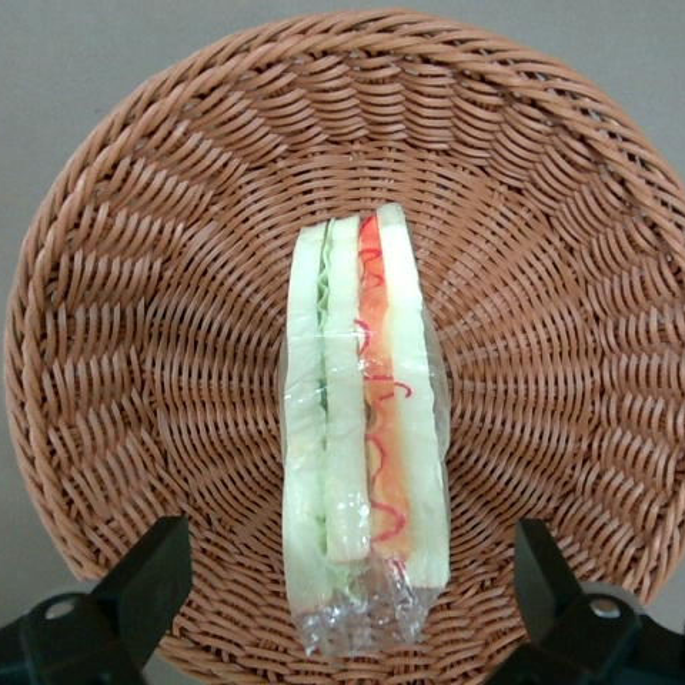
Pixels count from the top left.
Relative to the sandwich seen at (363,441), is the basket seen at (581,286) on the left or the right in the image? right
Would the fingertips move past the basket seen at (581,286) with the gripper advancing 0.23 m? Yes.
To reach the sandwich seen at (363,441), which vertical direction in the picture must the basket seen at (581,286) travel? down
